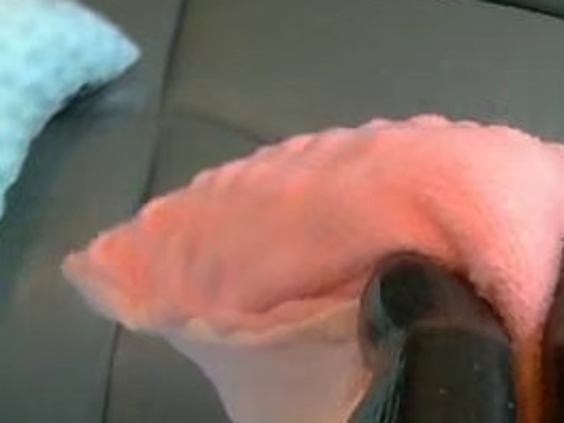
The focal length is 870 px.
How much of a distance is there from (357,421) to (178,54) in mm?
720

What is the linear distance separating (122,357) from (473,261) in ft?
1.528

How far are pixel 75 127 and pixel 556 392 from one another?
1.982ft

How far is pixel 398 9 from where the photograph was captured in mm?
863

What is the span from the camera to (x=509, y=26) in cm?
87.2

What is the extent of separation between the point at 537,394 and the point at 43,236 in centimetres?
51.1

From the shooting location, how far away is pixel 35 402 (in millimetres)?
534

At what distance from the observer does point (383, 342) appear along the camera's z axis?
0.266ft

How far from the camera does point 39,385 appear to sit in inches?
20.97

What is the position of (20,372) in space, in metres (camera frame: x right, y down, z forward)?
(-0.146, 0.093, 0.531)

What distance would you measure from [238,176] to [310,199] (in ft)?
0.122

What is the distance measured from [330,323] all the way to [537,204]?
33mm

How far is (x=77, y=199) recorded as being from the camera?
1.923ft

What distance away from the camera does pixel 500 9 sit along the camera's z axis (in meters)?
0.900

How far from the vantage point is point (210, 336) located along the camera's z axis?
0.149m

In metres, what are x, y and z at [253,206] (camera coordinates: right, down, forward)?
(-0.004, -0.001, 0.146)

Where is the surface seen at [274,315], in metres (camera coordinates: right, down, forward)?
(-0.001, 0.015, 0.131)

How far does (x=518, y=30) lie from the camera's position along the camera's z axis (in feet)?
2.848
